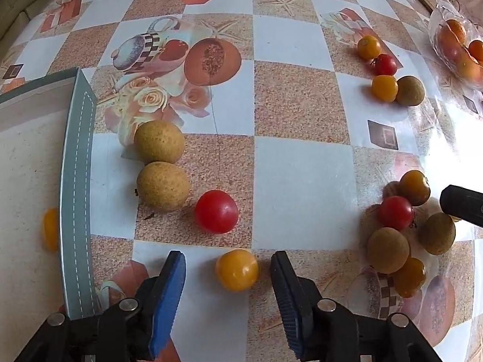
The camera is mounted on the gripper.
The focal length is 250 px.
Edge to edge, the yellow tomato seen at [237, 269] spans 0.020m.
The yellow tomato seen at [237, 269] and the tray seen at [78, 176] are 0.098m apart.
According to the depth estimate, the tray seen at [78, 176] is 0.120m from the camera.
